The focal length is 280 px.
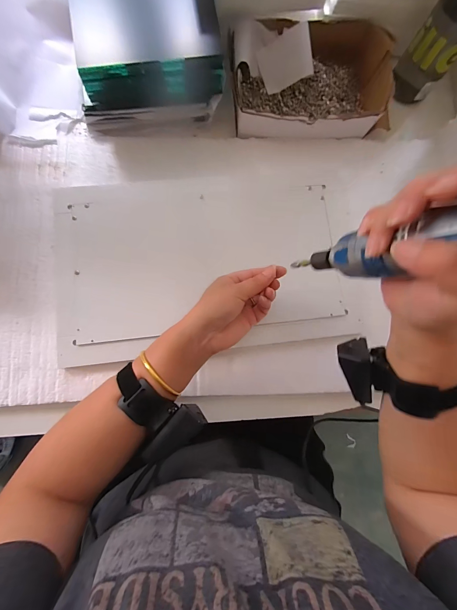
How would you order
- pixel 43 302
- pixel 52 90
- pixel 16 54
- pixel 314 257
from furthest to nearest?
1. pixel 52 90
2. pixel 16 54
3. pixel 43 302
4. pixel 314 257

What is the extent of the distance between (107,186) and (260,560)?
1.527 ft

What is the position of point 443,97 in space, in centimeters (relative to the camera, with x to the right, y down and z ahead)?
(38.2, -36.7, 49.2)

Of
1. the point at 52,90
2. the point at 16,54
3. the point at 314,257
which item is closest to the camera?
the point at 314,257

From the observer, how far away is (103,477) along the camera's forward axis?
288 mm

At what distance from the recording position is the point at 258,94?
0.451 m

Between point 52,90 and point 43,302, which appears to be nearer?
point 43,302

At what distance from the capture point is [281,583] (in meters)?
0.187

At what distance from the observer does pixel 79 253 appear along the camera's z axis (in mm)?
394

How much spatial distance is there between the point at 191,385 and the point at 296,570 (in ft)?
0.752

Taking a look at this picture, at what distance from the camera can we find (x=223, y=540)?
0.707 feet

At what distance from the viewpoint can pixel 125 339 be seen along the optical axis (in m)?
0.394

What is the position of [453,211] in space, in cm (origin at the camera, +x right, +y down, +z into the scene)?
(12.5, -5.2, 15.4)

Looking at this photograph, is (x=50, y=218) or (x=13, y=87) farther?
(x=13, y=87)

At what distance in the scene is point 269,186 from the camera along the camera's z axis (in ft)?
1.388

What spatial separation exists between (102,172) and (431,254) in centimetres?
44.3

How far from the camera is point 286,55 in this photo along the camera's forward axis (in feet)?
1.457

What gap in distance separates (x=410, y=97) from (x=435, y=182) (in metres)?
0.490

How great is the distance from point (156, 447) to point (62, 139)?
1.546ft

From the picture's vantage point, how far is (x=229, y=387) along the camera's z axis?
39.2 centimetres

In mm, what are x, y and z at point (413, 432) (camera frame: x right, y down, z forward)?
(183, 127, 275)

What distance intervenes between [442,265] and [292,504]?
9.25 inches

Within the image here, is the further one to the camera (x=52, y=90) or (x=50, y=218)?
(x=52, y=90)
